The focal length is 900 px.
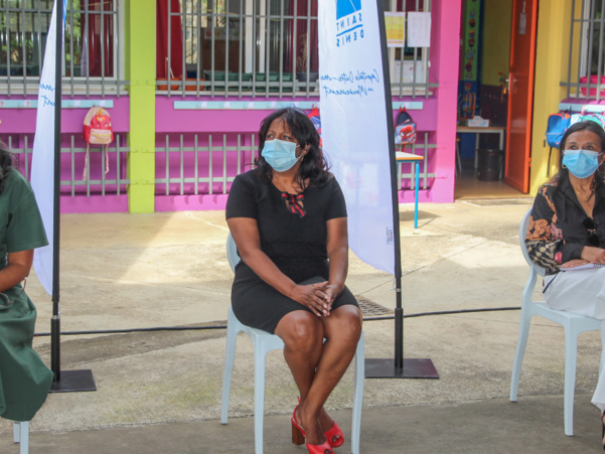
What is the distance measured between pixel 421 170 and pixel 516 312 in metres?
3.85

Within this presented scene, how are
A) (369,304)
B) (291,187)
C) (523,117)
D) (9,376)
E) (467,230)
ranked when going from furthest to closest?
1. (523,117)
2. (467,230)
3. (369,304)
4. (291,187)
5. (9,376)

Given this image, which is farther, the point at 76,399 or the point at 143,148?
the point at 143,148

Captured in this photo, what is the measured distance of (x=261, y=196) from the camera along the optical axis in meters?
3.34

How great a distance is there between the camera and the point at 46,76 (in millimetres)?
3592

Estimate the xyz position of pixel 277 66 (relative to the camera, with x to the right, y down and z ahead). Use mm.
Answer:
(-240, -1525, 8600)

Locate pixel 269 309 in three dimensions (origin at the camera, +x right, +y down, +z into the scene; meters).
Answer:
(-0.12, 0.29, 3.16)

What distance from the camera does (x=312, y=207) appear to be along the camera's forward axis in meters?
3.35

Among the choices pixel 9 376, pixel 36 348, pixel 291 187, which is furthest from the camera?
pixel 36 348

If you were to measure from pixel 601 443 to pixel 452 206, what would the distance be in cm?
561

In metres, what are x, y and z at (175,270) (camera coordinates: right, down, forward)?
(-0.85, 0.29, 6.03)

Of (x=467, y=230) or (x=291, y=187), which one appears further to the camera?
(x=467, y=230)

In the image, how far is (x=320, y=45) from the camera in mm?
4252

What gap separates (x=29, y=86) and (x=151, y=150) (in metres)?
1.20

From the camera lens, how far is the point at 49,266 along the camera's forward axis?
3.66 metres

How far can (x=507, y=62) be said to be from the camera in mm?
11739

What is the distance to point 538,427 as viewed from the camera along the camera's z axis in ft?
11.4

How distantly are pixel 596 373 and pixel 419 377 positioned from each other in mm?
824

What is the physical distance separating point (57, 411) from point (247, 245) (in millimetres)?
1012

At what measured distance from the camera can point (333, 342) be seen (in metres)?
3.09

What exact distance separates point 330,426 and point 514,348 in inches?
63.0

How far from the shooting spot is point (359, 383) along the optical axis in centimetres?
321

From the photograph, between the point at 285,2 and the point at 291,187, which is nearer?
the point at 291,187
